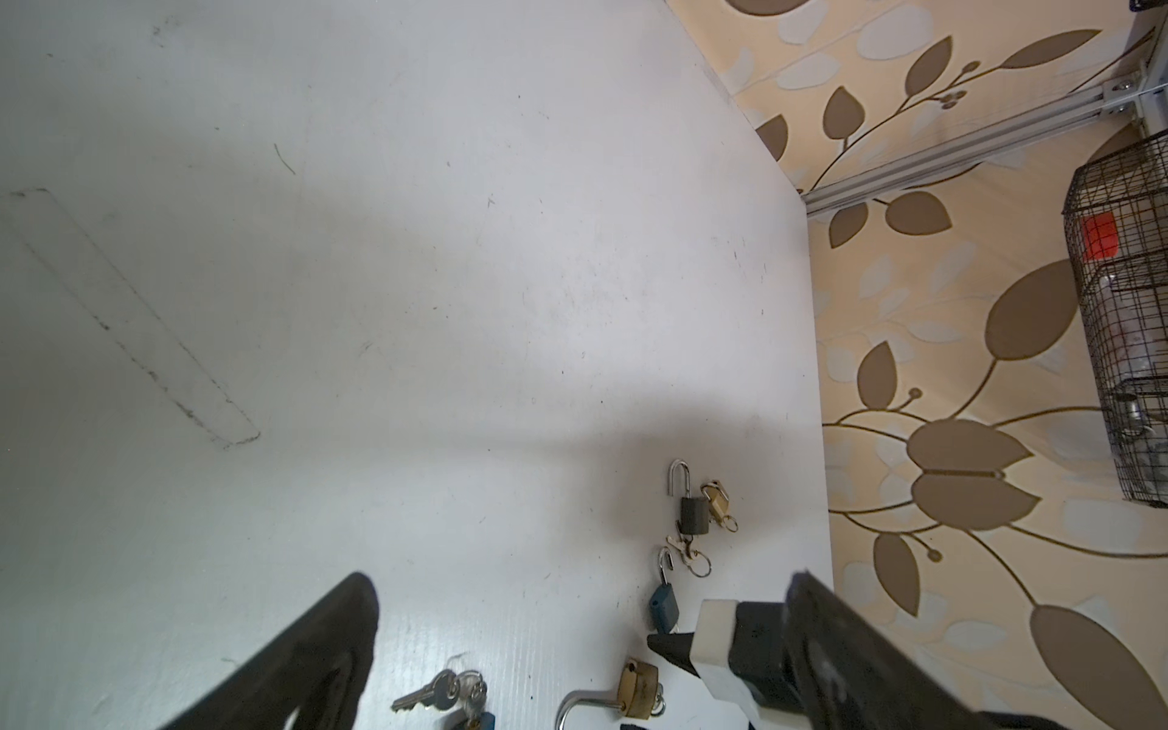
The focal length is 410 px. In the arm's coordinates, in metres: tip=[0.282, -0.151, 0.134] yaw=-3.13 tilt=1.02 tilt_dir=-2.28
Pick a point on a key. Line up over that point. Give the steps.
Key: at (435, 695)
Where the gripper would land: (369, 539)
Gap right in the picture ≈ 0.036 m
Gap up in the picture ≈ -0.066 m
Picture right, in the arm's axes = (cos(yaw), sin(yaw)) = (cos(-3.13), sin(-3.13)) = (-1.000, -0.012)
Picture up, in the arm's axes = (-sin(yaw), cos(yaw)) = (0.012, -1.000)
Move = gap right × picture right + gap up × picture up = 0.036 × (-1.000, -0.012) + (-0.066) × (0.012, -1.000) = (-0.037, 0.066) m
Target = tip + move = (0.282, -0.151) + (-0.037, 0.066) = (0.245, -0.085) m
Distance to move = √((-0.037)² + 0.066²) = 0.076 m
Lined up to begin with (within 0.02 m)? 0.076 ≥ 0.02, so no
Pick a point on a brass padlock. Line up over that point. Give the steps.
Brass padlock: at (715, 495)
Where the gripper would land: (369, 539)
Gap right in the picture ≈ 0.301 m
Gap up in the picture ≈ 0.004 m
Picture right, in the arm's axes = (cos(yaw), sin(yaw)) = (cos(-3.13), sin(-3.13)) = (-1.000, -0.012)
Picture up, in the arm's axes = (-sin(yaw), cos(yaw)) = (0.012, -1.000)
Move = gap right × picture right + gap up × picture up = 0.301 × (-1.000, -0.012) + 0.004 × (0.012, -1.000) = (-0.301, -0.008) m
Target = tip + move = (0.282, -0.151) + (-0.301, -0.008) = (-0.019, -0.159) m
Distance to move = √((-0.301)² + (-0.008)²) = 0.301 m
Lined up to begin with (within 0.02 m)? 0.301 ≥ 0.02, so no
